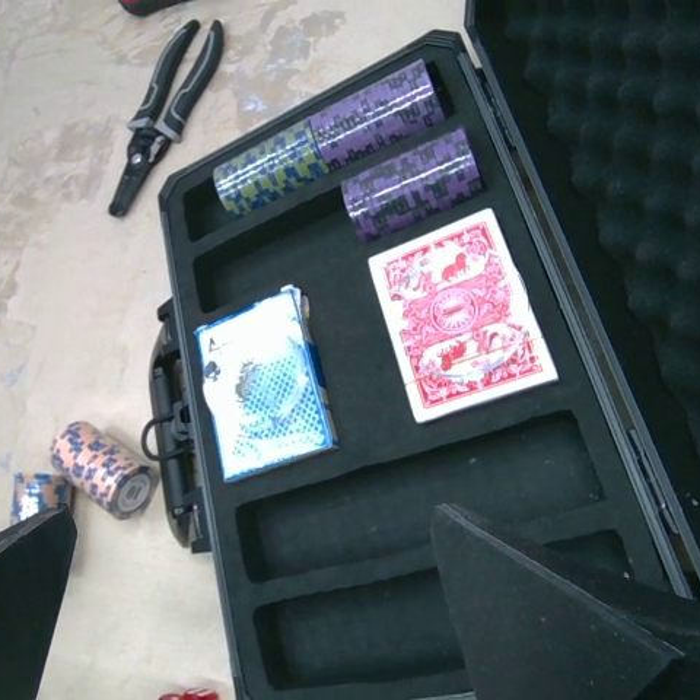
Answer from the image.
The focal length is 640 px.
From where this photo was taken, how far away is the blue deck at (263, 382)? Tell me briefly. Somewhere near 33.4 cm.
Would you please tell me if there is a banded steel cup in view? No, there isn't one.
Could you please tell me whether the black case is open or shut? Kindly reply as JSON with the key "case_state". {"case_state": "open"}
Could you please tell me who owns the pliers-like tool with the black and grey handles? I'm sorry, but the photo doesn't show who owns that tool.
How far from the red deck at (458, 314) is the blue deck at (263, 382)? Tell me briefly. Looks like 10.4 cm.
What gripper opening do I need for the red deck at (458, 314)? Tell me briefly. Best guess: 6.5 cm.
